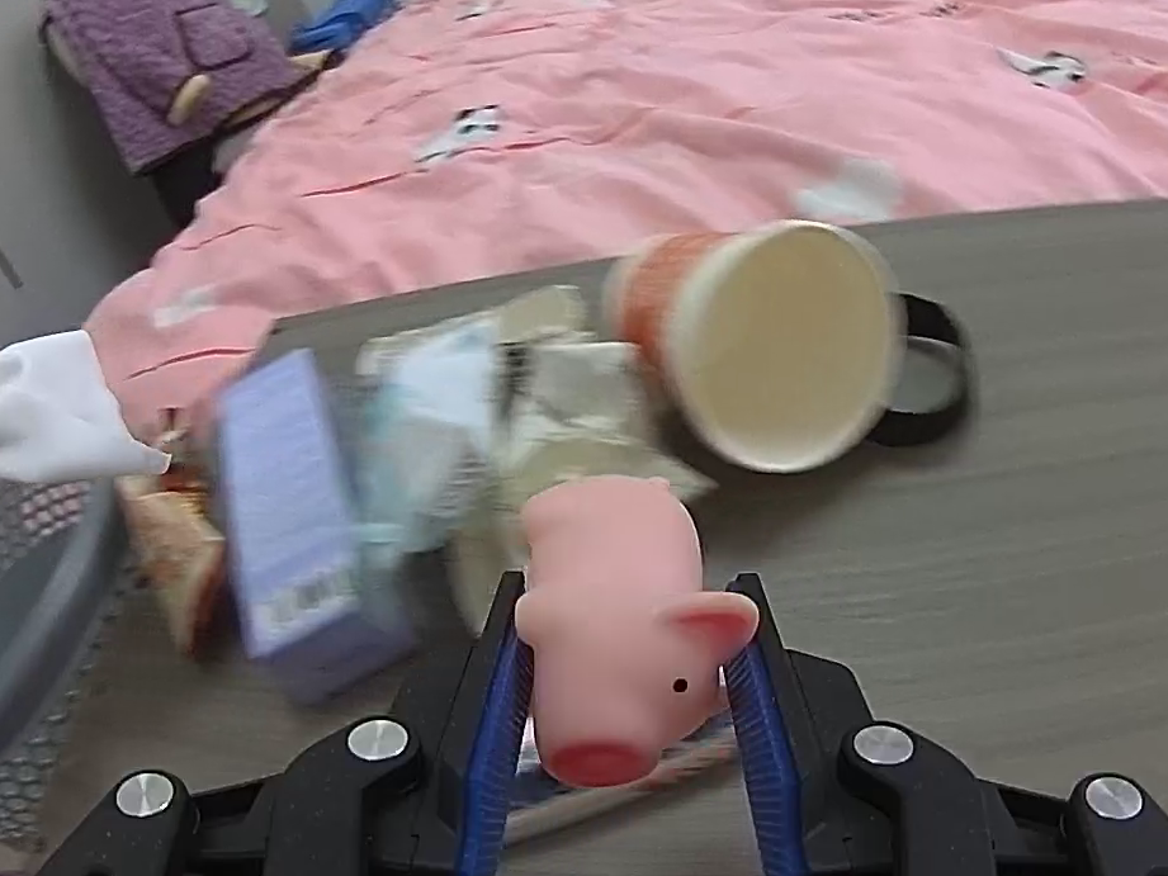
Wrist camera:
Can you tell whether the pink rubber pig at x=618, y=618 is broader than 50mm?
=> no
Estimate the real-world distance between the pink quilt at x=836, y=46 and the paper cup at x=772, y=332. Reply in plain English.
=> My estimate is 589mm.
Depth reading at the paper cup at x=772, y=332? Reply in plain English.
=> Its depth is about 218mm.
I'd like the distance from the camera to the pink quilt at x=836, y=46. Reply in plain English.
=> The depth is 683mm.
